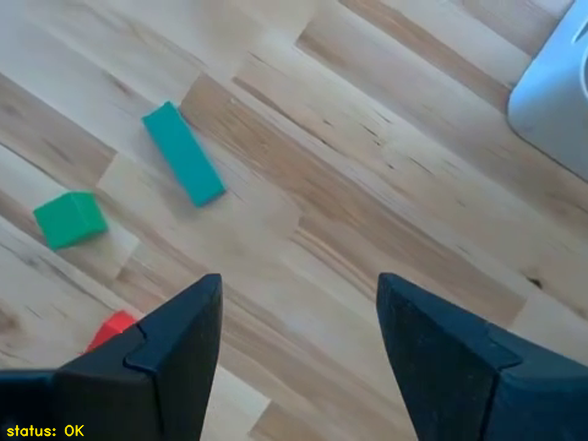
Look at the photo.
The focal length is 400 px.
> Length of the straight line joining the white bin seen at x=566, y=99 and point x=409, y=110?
0.095 metres.
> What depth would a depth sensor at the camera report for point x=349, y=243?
0.294 metres.
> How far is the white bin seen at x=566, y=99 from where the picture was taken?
0.228 metres.
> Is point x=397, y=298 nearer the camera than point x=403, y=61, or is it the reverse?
Point x=397, y=298.
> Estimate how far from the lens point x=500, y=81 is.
0.299 metres.
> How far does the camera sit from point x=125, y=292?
0.284 metres.
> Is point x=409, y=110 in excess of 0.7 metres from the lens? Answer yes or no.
No.
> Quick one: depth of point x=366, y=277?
0.295 metres.
